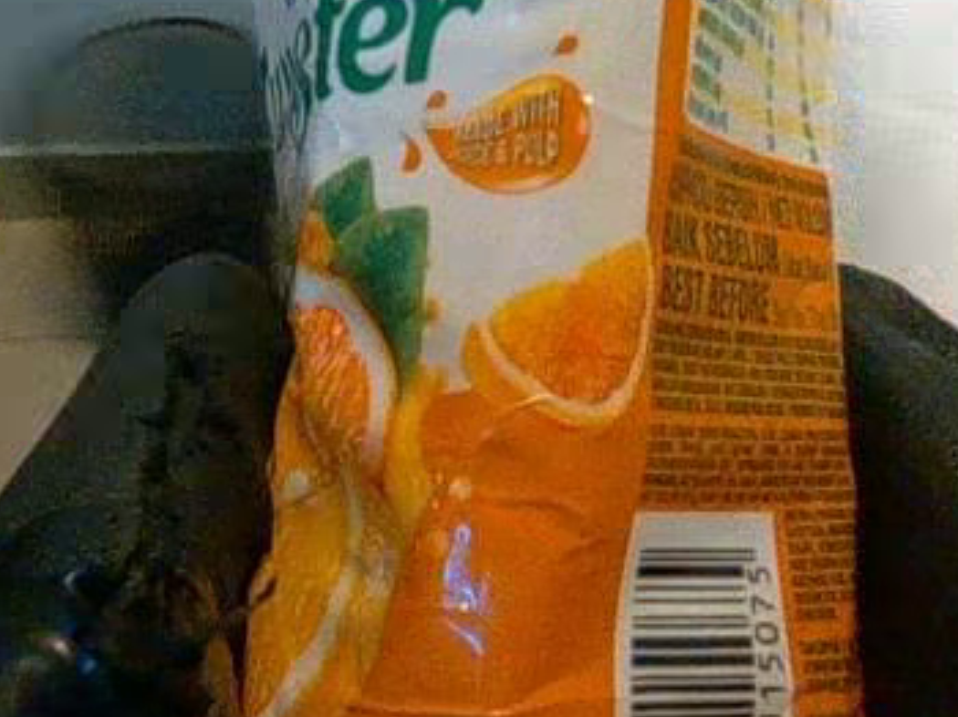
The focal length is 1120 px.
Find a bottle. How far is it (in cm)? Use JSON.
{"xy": [548, 250], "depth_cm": 6.7}
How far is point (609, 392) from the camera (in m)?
0.066
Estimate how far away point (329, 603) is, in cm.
6.7
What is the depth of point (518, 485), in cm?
6.4
